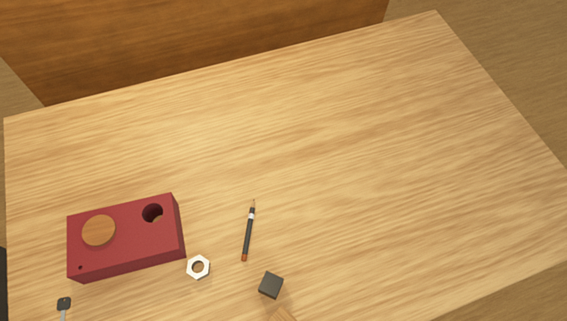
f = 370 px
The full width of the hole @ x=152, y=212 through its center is 3.2 centimetres.
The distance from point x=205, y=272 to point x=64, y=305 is 21.1 centimetres.
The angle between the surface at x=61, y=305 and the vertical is 90 deg.
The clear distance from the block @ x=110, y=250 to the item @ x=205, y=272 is 1.0 centimetres.
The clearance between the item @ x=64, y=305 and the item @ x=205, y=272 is 17.4 centimetres.
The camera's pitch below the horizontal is 61 deg.
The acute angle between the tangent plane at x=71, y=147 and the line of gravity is 90 deg.
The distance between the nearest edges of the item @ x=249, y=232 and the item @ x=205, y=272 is 4.8 centimetres.
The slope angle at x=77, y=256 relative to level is 0 deg.
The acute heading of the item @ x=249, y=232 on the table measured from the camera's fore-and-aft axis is 3 deg.
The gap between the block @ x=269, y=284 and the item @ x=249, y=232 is 3.7 centimetres.
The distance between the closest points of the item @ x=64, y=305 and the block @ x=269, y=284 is 27.9 centimetres.
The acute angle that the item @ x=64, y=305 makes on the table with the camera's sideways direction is 80 deg.
